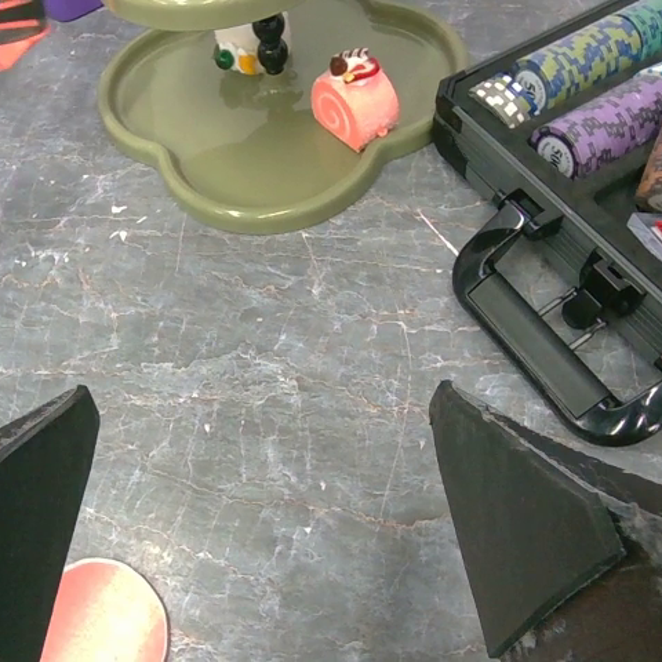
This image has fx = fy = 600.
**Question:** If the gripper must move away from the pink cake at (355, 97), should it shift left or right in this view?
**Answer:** left

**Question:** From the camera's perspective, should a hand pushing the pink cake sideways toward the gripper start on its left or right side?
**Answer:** right

